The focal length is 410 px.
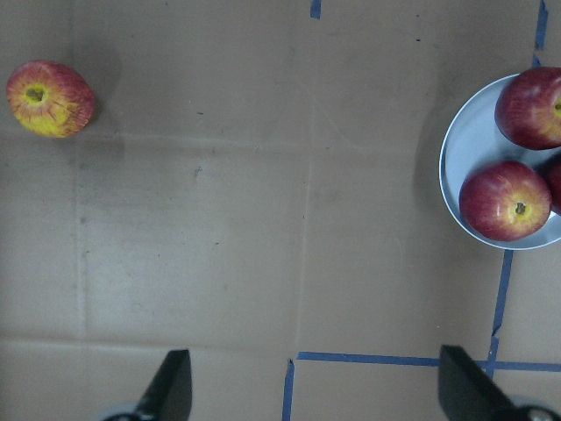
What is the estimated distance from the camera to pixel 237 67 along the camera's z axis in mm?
422

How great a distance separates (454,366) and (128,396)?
45.9cm

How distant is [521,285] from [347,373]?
22.5 cm

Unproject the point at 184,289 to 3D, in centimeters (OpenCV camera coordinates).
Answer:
(-11.5, 9.3, 46.0)

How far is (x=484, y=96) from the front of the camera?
0.42 m

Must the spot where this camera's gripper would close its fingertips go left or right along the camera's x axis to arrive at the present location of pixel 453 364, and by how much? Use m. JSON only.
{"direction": "right", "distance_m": 0.044}

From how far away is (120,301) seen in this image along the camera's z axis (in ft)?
1.51

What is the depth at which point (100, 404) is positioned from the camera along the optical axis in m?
0.48

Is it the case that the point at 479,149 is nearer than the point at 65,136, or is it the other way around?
the point at 65,136

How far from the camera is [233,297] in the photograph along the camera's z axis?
463 millimetres

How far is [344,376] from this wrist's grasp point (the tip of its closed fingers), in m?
0.35

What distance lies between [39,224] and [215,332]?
0.750 feet

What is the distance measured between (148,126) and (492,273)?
416 mm

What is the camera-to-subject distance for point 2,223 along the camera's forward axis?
1.459 ft

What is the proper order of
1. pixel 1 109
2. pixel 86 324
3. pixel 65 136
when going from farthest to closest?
pixel 86 324 > pixel 1 109 > pixel 65 136

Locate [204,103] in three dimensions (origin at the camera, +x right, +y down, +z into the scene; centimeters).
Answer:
(-8.6, -11.0, 42.8)

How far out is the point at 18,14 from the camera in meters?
0.41

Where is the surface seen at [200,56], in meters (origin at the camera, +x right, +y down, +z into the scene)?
(-0.089, -0.157, 0.420)

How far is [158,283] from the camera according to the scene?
0.46 m

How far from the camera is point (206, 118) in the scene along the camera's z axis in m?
0.43

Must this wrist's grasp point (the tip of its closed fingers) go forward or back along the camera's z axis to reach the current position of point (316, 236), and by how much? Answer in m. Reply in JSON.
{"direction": "forward", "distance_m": 0.293}

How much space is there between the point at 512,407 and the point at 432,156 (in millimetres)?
359

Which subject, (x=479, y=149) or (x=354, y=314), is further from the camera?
(x=354, y=314)

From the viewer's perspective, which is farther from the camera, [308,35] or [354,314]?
[354,314]

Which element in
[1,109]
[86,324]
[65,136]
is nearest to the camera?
[65,136]

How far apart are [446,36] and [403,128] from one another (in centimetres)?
10.3

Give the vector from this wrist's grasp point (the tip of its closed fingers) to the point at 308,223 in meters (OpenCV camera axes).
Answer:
(0.015, -0.043, 0.290)
